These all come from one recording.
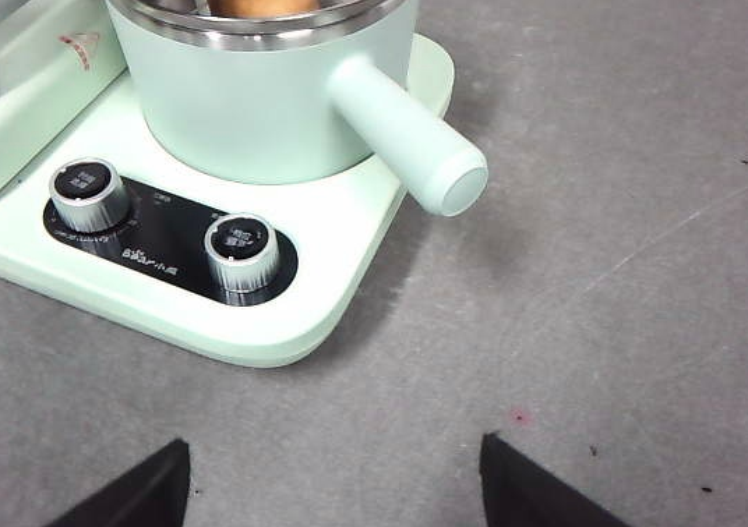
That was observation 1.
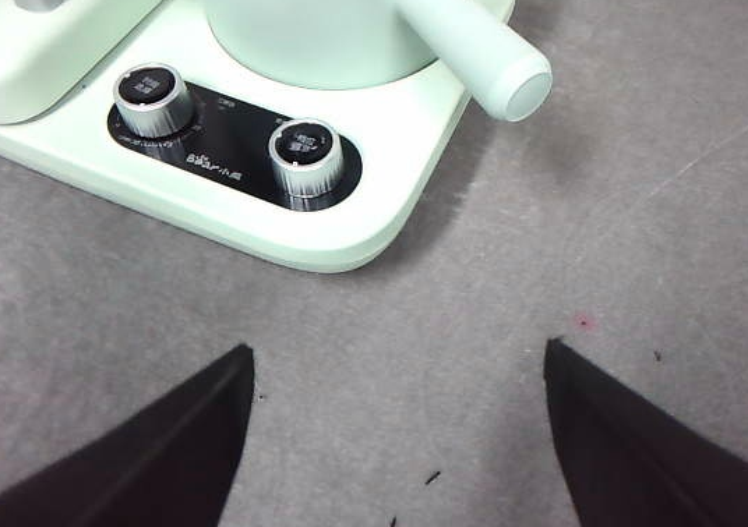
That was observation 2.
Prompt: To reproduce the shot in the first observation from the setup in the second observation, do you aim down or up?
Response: up

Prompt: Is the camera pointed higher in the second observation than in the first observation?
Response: no

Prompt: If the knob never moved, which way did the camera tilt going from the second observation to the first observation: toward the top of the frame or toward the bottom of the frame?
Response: toward the top of the frame

